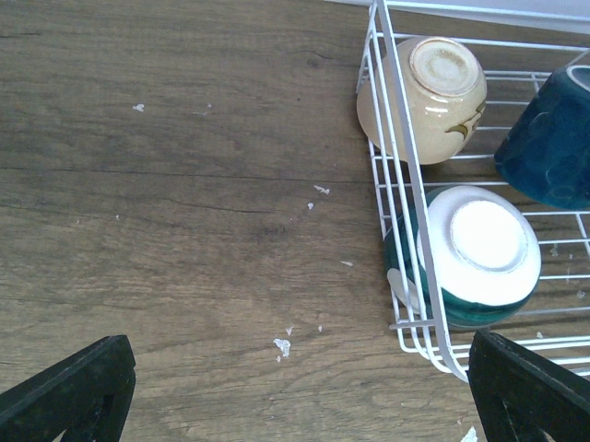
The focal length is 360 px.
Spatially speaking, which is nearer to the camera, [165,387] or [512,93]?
[165,387]

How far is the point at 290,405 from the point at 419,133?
240mm

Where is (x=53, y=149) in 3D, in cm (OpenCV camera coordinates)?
(-21.0, -6.4, 30.6)

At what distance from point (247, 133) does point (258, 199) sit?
2.63 inches

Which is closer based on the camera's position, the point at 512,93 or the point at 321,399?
the point at 321,399

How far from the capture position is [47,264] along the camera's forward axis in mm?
276

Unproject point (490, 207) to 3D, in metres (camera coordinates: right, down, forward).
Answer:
(0.137, -0.012, 0.255)

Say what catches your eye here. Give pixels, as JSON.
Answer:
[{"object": "rack", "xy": [404, 167]}]

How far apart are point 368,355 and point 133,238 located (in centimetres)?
21.2

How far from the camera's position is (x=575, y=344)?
31.4 cm

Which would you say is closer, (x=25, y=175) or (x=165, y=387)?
(x=165, y=387)

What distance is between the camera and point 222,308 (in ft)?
0.933

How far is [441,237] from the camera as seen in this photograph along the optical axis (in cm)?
24.8

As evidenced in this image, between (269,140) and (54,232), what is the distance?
0.195 m

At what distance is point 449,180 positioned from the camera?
0.352m

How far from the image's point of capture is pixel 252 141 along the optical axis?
335mm

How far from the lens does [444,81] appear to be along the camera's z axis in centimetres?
29.1

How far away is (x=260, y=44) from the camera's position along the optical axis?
1.225 ft
